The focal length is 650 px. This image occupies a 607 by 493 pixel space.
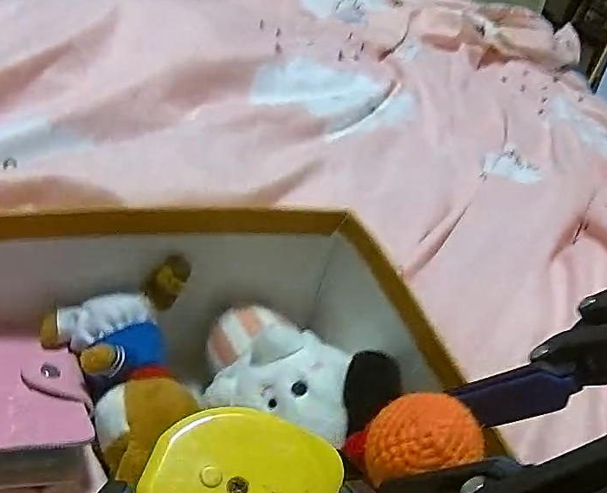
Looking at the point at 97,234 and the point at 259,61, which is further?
the point at 259,61

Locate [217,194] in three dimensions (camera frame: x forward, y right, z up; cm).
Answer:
(49.0, -6.5, 4.0)

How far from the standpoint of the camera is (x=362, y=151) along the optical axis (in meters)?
0.658

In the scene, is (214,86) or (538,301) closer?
(538,301)

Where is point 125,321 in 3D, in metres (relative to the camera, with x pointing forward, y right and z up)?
(0.314, -0.089, -0.036)

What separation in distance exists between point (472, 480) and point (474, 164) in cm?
59.2

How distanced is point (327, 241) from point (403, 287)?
6.3 cm

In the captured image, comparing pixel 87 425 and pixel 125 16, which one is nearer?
pixel 87 425

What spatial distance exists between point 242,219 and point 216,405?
0.315 ft

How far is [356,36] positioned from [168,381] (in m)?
0.788

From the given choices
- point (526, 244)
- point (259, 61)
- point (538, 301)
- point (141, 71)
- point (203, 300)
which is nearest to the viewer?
point (203, 300)

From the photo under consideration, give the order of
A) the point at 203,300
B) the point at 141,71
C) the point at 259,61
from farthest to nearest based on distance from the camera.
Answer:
the point at 259,61 → the point at 141,71 → the point at 203,300

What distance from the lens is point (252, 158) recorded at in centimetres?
55.4

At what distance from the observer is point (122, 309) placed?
1.037 ft

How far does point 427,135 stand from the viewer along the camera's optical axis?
2.527 ft

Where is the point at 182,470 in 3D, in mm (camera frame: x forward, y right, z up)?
(147, -29, -54)

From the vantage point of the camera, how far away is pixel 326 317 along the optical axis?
386 millimetres

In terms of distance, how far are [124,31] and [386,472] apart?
1.743ft

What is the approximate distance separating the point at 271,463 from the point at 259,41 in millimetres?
646

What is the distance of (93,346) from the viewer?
0.941ft

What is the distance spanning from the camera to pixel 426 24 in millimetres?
1125

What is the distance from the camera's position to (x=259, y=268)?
35.7 cm

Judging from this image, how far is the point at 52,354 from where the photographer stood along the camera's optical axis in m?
0.296
